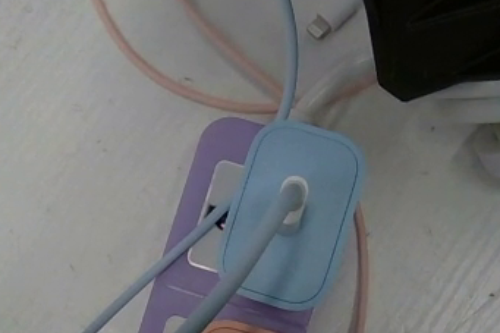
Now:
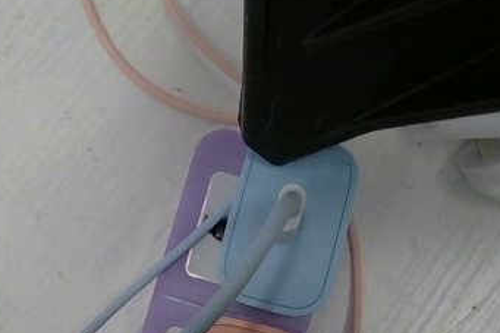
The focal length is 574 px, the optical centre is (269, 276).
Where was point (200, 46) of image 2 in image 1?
[208, 34]
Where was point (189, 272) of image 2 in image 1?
[193, 262]
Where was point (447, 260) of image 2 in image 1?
[464, 247]
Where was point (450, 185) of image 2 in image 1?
[466, 170]
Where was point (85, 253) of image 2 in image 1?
[97, 245]
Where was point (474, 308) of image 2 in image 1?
[492, 296]
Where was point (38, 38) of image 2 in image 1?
[47, 31]
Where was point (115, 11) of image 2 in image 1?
[122, 0]
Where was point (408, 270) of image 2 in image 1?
[423, 258]
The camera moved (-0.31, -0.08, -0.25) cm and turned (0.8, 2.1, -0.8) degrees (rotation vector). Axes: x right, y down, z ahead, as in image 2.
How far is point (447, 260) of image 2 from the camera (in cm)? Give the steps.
Match in image 1: (464, 247)
Lens distortion: small
Without the rotation = (464, 247) rotated by (-0.8, -2.1, 0.8) degrees = (441, 258)
Parallax in x = 441 − 447 = -6 px, too small to triangulate
Depth by eye ≈ 20.5 cm
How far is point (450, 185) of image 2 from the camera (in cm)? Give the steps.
Match in image 1: (466, 170)
Lens distortion: small
Without the rotation = (466, 170) rotated by (-0.8, -2.1, 0.8) degrees = (444, 182)
Parallax in x = 444 − 450 = -6 px, too small to triangulate
Depth by eye ≈ 20.7 cm
